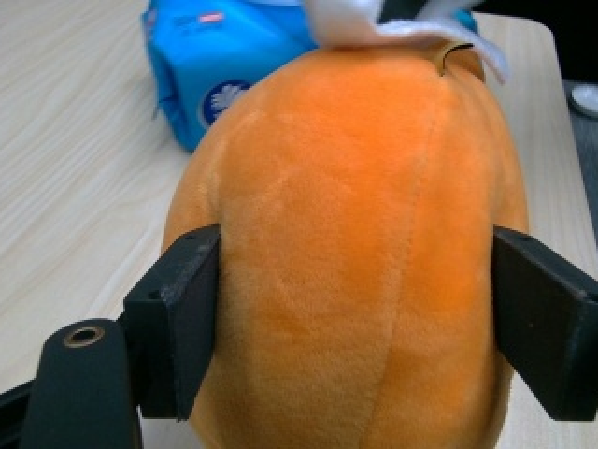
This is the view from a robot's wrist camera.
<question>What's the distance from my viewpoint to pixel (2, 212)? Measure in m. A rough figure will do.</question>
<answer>0.23 metres</answer>
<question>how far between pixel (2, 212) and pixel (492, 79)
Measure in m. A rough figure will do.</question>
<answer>0.34 metres</answer>
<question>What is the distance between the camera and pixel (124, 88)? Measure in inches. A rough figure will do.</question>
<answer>12 inches</answer>
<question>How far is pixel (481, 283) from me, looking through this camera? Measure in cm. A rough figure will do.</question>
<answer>8 centimetres</answer>
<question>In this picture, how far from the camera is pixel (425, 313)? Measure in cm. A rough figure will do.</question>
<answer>7 centimetres</answer>
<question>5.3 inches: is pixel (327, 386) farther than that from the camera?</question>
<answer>No</answer>
